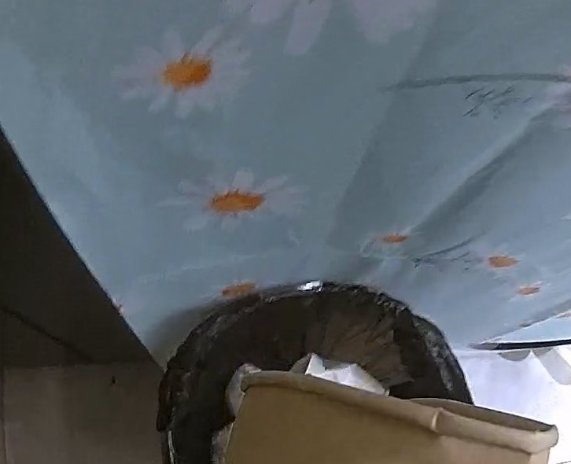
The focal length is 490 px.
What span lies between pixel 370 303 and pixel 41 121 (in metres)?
0.30

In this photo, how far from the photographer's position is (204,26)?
4.40 inches

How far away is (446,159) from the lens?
0.18 m

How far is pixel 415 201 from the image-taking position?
221mm

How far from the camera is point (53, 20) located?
0.10 metres

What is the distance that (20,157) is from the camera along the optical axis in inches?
5.63

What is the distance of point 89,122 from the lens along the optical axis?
0.14 m

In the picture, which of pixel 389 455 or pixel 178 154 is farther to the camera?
pixel 178 154

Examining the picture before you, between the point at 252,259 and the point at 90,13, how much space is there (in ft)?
0.68

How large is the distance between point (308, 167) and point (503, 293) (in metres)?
0.24

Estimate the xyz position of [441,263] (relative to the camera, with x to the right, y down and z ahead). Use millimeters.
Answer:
(101, 18, 305)

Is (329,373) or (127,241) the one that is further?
(329,373)

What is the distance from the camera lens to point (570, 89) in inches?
5.04

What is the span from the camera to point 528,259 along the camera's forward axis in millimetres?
278

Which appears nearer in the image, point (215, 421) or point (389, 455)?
point (389, 455)

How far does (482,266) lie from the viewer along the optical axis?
0.30 m

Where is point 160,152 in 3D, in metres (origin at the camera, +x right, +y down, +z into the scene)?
(-0.043, -0.029, 0.165)

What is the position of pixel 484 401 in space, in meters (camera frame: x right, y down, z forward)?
(0.425, 0.352, 0.929)

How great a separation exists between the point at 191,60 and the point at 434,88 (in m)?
0.07

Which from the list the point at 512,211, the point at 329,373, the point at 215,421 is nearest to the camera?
the point at 512,211

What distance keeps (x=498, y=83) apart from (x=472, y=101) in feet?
0.04

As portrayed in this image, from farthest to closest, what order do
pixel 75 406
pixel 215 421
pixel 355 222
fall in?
pixel 75 406 → pixel 215 421 → pixel 355 222
